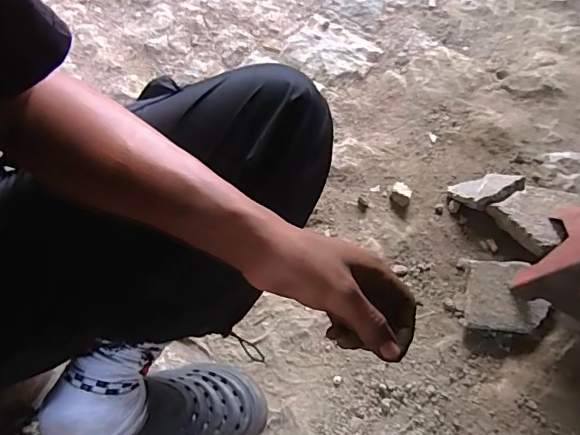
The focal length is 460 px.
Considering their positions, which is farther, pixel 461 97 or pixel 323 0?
pixel 323 0

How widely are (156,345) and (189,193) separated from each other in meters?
0.229

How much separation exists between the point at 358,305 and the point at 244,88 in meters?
0.219

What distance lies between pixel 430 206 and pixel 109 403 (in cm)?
53.7

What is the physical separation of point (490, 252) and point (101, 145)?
57.1cm

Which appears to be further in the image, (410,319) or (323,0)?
(323,0)

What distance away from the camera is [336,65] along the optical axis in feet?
2.843

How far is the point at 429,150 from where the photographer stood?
791mm

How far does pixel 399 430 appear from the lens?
0.583m

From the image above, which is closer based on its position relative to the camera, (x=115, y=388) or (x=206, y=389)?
(x=115, y=388)

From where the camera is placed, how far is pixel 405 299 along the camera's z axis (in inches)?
14.05

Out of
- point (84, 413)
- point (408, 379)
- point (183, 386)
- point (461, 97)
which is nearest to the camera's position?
point (84, 413)

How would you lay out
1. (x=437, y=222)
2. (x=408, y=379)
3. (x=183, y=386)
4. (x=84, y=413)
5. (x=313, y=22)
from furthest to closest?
(x=313, y=22) > (x=437, y=222) > (x=408, y=379) > (x=183, y=386) > (x=84, y=413)

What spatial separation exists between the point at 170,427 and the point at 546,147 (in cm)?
72.1

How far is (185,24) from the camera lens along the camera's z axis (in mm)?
914

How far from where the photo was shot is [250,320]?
0.660 m

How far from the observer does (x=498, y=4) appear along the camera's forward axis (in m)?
0.918

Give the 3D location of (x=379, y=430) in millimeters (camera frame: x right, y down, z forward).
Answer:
(114, 271, 585)

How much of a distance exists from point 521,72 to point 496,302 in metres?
0.464

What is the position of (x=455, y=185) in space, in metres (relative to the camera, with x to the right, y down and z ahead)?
(0.266, -0.052, 0.748)

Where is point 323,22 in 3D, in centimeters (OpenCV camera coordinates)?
(6.6, -38.6, 92.0)

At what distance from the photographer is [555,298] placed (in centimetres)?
59.9

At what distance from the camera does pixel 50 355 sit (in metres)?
0.462
